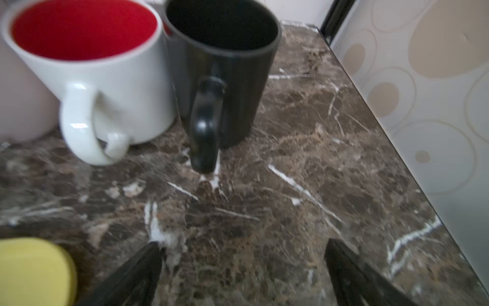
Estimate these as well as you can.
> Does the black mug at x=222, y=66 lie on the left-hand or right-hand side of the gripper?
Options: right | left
left
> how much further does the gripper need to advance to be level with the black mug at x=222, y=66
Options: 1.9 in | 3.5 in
1.9 in
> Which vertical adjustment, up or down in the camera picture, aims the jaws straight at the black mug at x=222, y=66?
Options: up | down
up
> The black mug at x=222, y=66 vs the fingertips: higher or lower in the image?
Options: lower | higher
higher
